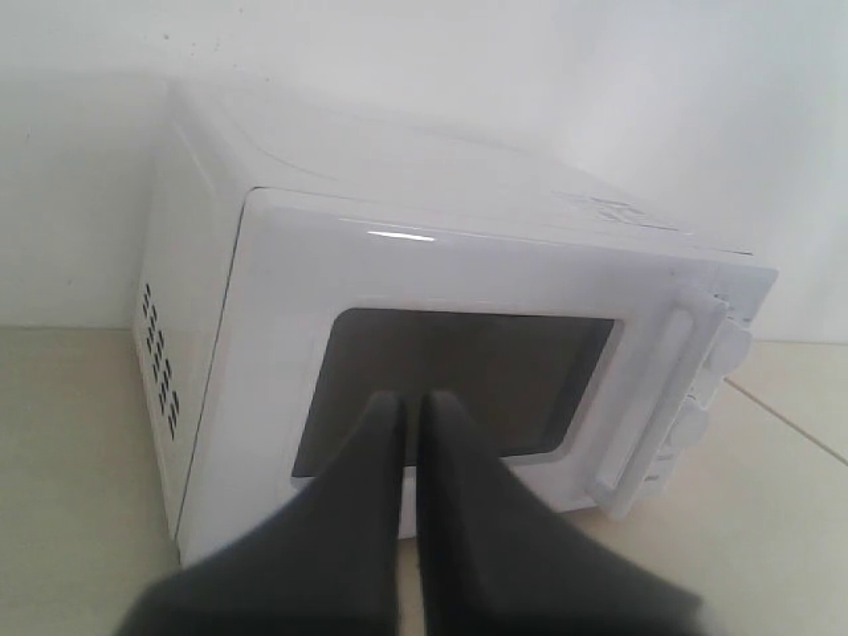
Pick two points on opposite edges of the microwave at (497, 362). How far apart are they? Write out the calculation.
True size: about 47.8 cm
Edges: (136, 314), (715, 392)
Apparent size = sqrt((715 - 136)^2 + (392 - 314)^2) = 584 px
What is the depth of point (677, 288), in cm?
45.7
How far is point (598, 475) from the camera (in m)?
0.53
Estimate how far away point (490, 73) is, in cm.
65.2
